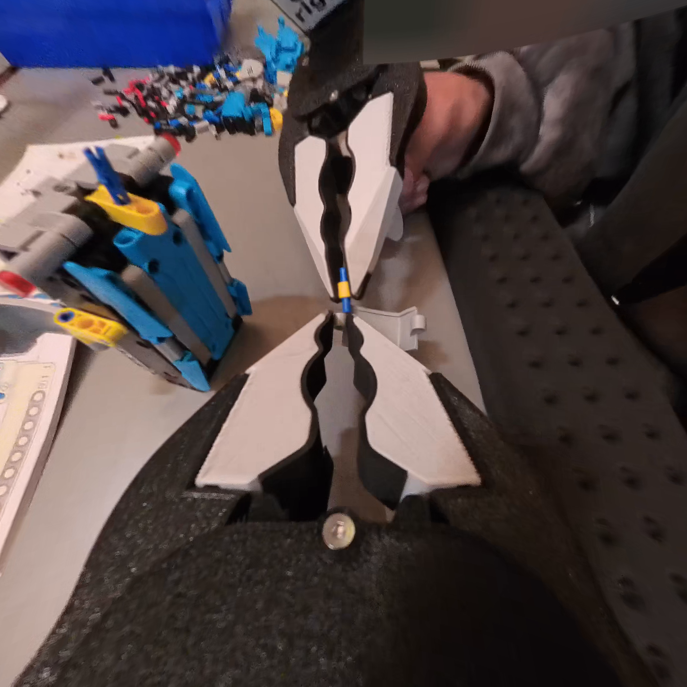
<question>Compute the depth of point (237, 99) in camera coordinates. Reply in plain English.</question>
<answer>Approximately 34.6 cm.</answer>
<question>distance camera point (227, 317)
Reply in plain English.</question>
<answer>Close to 17.0 cm.</answer>
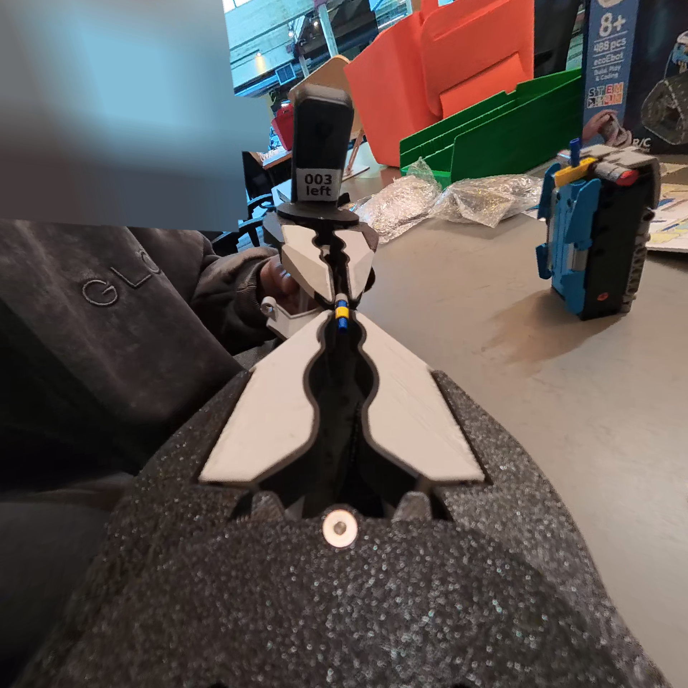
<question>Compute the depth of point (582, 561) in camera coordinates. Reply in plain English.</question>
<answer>Approximately 5.1 cm.</answer>
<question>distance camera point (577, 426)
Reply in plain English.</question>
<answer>Close to 17.9 cm.</answer>
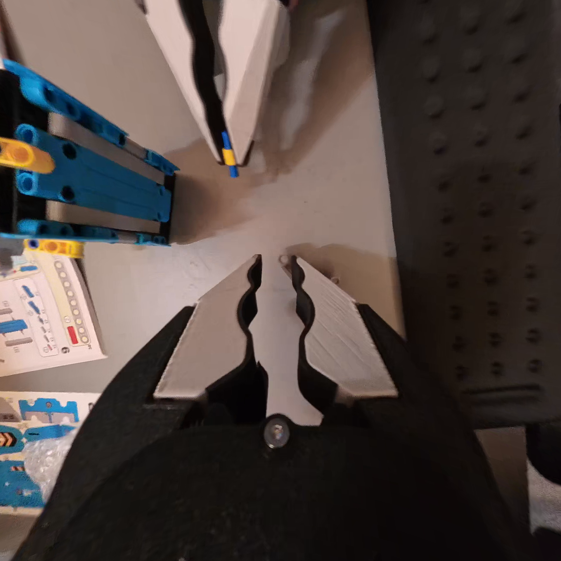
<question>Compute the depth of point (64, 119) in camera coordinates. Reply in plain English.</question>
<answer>Approximately 9.0 cm.</answer>
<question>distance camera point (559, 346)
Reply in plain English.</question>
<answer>Close to 15.6 cm.</answer>
